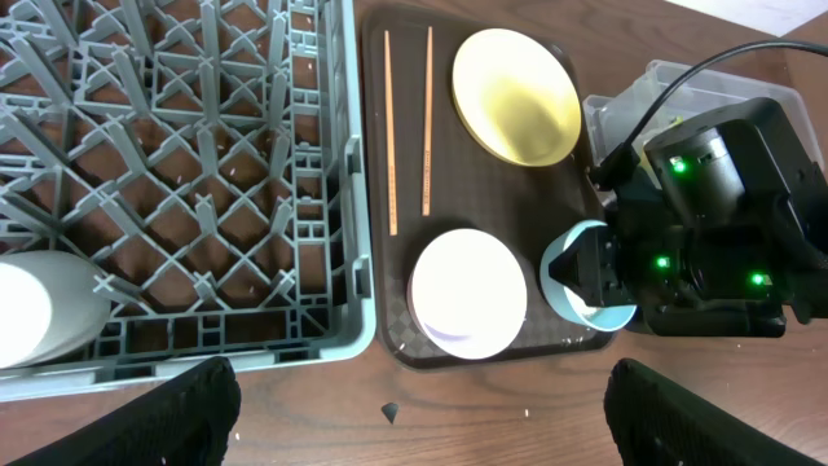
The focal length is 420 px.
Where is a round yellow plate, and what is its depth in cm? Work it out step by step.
Pixel: (515, 97)
Edge pixels: (461, 45), (568, 152)
Size in pixels = √((568 - 461)² + (152 - 45)²) = 151 px
Real size ≈ 18.6 cm
Distance = focal length · real size / size in pixels = 420 · 18.6 / 151 = 51.7 cm
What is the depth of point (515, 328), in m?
0.41
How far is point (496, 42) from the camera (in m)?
0.52
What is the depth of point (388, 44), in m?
0.48
